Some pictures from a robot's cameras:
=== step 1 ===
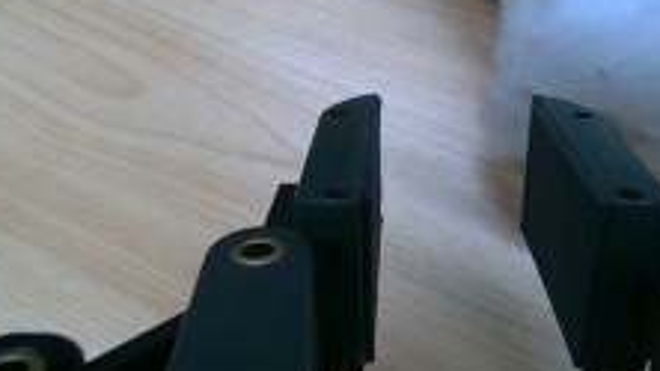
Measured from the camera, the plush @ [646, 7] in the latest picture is 9 centimetres away.
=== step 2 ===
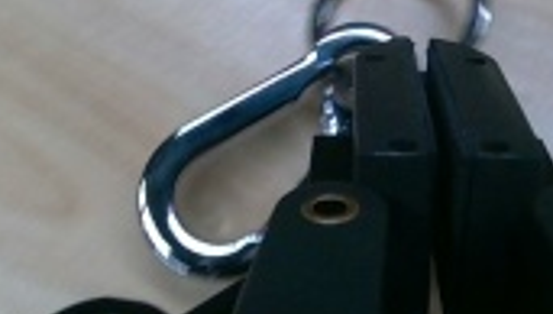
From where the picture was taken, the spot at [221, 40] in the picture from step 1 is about 17 centimetres away.
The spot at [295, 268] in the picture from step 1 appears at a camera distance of 7 centimetres.
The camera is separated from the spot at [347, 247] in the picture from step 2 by 7 centimetres.
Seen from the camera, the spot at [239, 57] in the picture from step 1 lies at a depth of 16 centimetres.
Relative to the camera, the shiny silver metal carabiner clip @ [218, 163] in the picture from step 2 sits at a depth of 11 centimetres.
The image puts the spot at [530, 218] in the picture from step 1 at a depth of 9 centimetres.
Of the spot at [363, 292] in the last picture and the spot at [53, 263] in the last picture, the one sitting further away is the spot at [53, 263] in the last picture.
